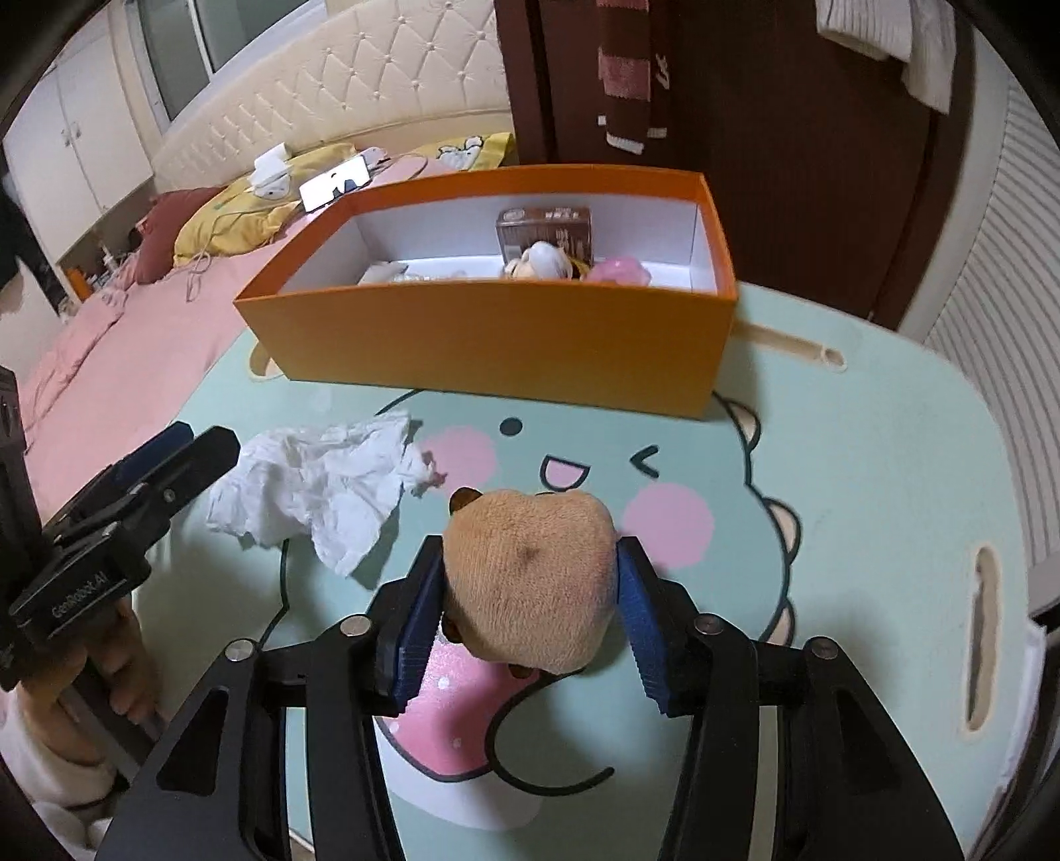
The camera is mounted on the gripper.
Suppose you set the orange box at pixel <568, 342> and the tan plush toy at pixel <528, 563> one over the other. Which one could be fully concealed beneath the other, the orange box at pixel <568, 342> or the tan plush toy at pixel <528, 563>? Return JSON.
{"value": "the tan plush toy"}
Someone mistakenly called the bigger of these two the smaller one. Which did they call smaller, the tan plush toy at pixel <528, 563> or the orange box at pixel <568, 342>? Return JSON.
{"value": "the orange box"}
